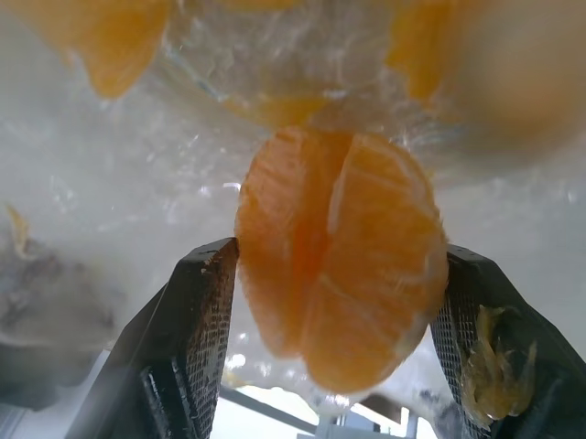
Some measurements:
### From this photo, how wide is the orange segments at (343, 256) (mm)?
Approx. 51 mm.

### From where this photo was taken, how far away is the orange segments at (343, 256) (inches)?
Approx. 3.1 in.

